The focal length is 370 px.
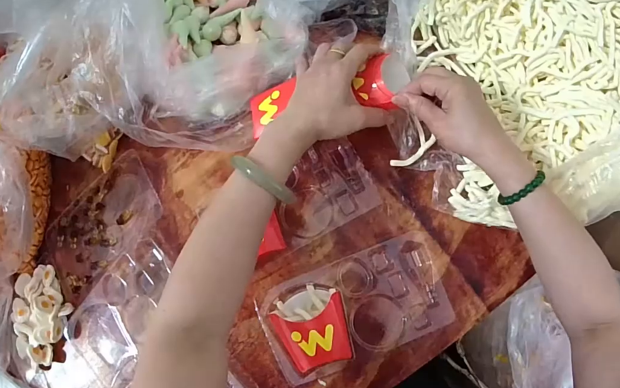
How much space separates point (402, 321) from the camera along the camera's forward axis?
37.9 centimetres

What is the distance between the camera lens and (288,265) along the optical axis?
414 millimetres

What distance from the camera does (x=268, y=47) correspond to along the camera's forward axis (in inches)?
17.74

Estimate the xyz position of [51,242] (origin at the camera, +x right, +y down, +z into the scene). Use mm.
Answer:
(-403, 57, 465)

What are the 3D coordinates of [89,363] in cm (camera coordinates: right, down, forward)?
(-32.2, 21.7, 41.1)

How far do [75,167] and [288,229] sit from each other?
0.371 metres

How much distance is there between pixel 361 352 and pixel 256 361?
0.122m

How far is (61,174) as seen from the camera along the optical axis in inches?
19.94

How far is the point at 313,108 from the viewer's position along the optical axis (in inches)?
13.81

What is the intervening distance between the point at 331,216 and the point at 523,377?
1.575ft

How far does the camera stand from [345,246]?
417 millimetres

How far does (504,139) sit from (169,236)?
15.71 inches

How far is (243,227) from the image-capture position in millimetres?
314

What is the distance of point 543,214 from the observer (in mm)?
300

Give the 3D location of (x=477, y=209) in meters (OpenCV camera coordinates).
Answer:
(0.189, 0.015, 0.391)

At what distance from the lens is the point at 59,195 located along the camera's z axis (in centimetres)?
49.2
